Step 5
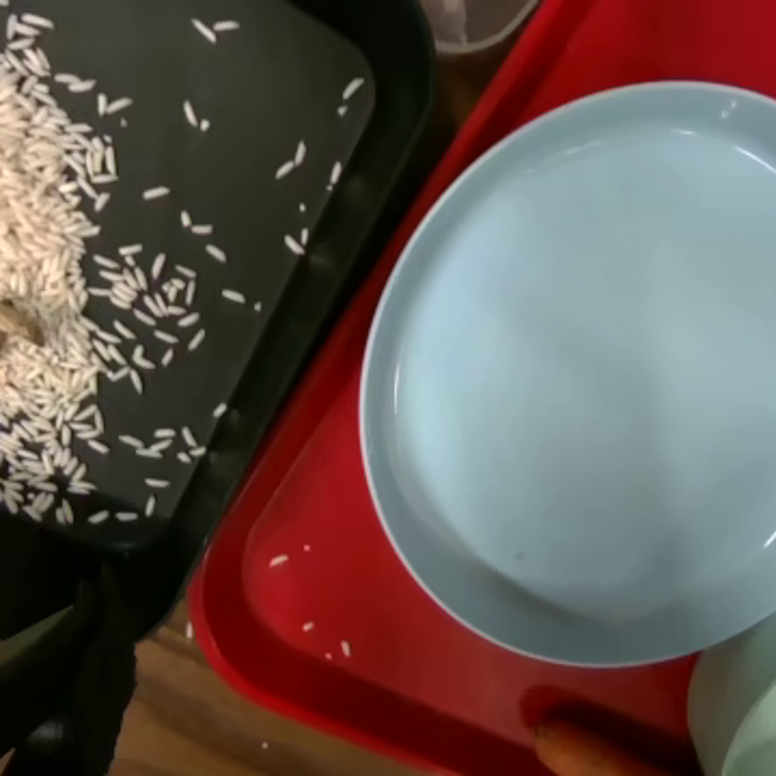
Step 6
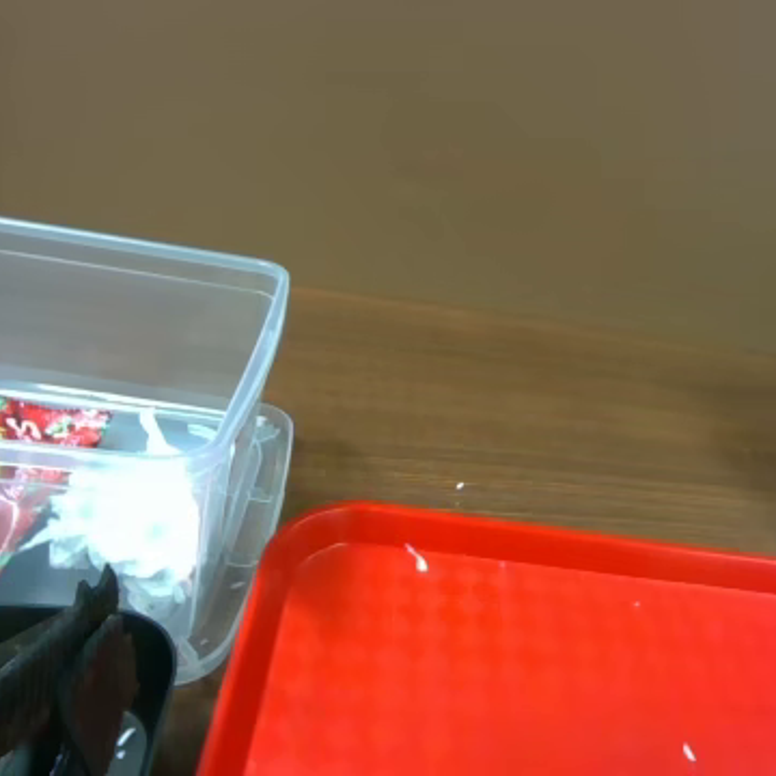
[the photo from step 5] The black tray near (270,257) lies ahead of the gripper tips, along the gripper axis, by 0.125 m.
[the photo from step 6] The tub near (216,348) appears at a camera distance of 0.379 m.
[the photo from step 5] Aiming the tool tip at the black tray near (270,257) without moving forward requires 0.055 m to the left and 0.019 m up.
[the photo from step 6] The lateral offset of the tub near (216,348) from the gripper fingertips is 0.134 m to the left.
